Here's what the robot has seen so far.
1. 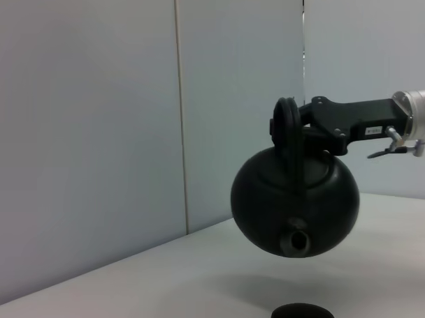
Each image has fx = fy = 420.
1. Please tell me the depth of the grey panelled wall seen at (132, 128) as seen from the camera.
Roughly 59 centimeters.
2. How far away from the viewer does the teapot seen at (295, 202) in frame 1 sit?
Roughly 38 centimeters.
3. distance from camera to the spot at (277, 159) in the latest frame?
Roughly 40 centimeters.
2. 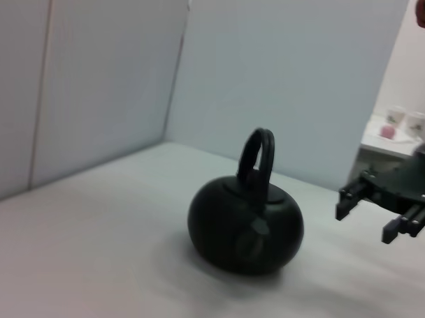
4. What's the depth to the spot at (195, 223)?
Roughly 46 centimeters.
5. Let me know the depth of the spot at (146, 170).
Roughly 73 centimeters.
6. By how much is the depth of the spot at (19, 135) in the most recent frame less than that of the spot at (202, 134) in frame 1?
18 centimeters.
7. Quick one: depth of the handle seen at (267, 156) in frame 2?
Roughly 42 centimeters.
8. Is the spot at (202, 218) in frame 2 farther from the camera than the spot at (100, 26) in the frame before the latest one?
Nope.
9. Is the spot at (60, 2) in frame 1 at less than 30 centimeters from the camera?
Nope.
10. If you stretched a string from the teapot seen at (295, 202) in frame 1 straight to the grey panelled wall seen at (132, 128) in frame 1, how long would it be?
Roughly 29 centimeters.
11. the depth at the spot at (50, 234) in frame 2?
Roughly 47 centimeters.
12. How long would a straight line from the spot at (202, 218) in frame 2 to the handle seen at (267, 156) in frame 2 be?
Roughly 10 centimeters.
